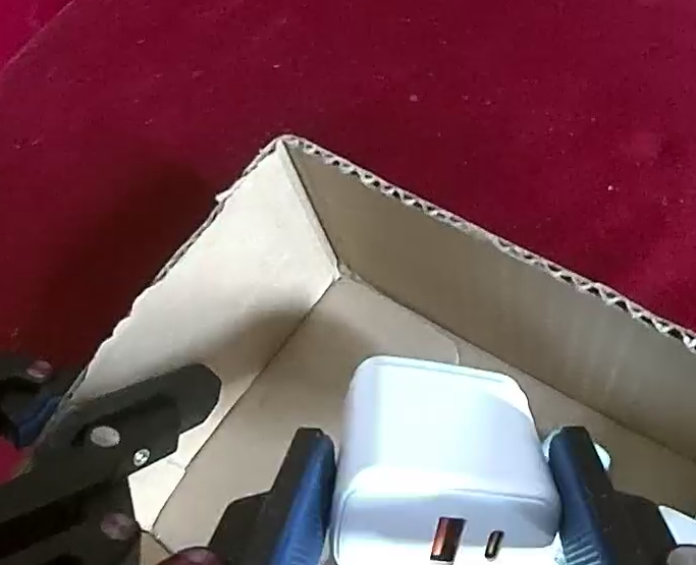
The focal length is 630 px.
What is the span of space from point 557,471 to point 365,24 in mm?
247

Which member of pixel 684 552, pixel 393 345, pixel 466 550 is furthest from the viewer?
pixel 393 345

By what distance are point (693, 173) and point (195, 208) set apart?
0.196 m

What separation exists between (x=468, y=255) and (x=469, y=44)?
0.154 m

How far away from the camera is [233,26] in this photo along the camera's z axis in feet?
1.035

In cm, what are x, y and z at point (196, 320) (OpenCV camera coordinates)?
(-4.3, 1.0, 17.1)

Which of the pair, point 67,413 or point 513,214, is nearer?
point 67,413

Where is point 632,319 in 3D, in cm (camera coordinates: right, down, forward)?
(6.0, 0.8, 12.3)

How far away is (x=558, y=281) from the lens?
13.2cm

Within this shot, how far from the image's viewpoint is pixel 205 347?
17.8 centimetres

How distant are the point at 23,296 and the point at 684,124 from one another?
288mm

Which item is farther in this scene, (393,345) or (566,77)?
(566,77)

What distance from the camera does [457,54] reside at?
262mm

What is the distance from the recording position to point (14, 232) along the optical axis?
27.7 centimetres

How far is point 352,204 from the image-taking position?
0.170 meters

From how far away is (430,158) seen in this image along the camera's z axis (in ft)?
0.772

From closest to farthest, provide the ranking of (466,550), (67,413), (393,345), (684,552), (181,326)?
(684,552) < (466,550) < (67,413) < (181,326) < (393,345)

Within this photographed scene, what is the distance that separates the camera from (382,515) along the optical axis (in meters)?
0.103

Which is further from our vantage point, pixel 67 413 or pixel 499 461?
pixel 67 413

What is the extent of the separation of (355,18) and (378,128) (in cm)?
8.2

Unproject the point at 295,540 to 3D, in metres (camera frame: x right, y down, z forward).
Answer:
(-0.009, 0.039, 0.090)

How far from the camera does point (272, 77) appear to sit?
284mm
